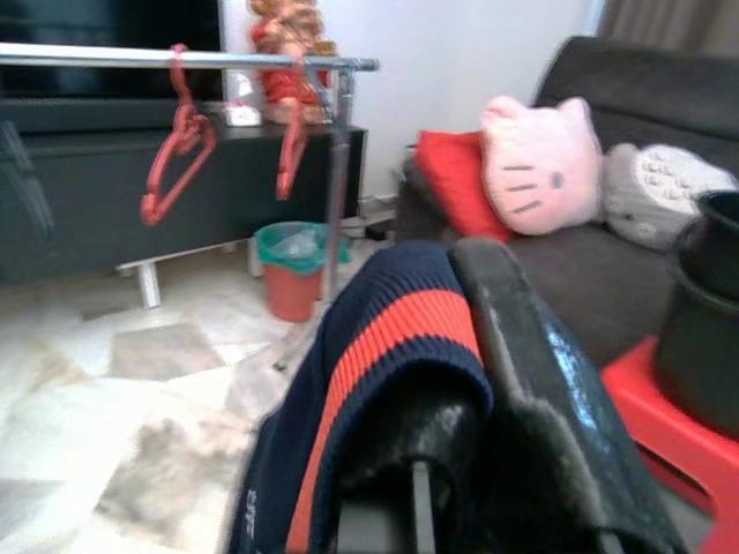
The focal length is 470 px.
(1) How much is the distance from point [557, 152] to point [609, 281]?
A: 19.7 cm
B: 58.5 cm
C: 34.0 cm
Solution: C
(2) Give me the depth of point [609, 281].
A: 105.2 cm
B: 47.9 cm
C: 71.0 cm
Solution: A
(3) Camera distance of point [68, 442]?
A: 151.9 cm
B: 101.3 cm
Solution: B
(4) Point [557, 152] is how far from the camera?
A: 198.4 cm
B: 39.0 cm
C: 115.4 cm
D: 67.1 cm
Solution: C
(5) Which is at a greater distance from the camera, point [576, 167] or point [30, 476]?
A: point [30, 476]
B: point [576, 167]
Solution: B
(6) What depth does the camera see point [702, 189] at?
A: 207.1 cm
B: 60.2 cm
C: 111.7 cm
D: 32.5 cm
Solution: C
